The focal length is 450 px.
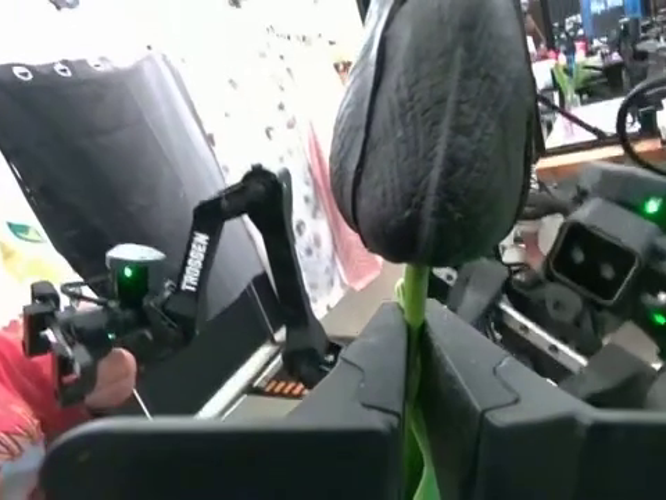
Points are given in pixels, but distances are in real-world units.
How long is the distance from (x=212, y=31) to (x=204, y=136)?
66.0 cm

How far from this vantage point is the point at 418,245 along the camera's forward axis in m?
0.08

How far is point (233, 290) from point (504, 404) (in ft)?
8.20

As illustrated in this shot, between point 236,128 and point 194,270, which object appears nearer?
point 194,270

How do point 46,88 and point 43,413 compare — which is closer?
point 43,413

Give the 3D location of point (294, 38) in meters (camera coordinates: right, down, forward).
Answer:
(-0.262, -1.476, 3.146)

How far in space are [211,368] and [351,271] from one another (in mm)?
1225

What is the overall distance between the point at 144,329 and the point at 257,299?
207.8 cm

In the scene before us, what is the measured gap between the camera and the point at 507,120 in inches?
3.13

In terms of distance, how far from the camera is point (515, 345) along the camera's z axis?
0.912 ft

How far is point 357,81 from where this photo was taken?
9.1cm

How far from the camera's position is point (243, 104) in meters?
2.67

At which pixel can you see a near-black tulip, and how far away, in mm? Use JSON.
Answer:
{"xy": [430, 132], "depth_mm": 81}

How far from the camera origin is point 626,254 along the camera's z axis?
242mm

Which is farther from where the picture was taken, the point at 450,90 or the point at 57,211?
the point at 57,211

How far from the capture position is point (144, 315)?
64.0 cm

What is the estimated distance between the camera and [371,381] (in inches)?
2.63

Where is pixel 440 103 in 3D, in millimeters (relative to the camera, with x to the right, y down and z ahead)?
(19, -26, 80)
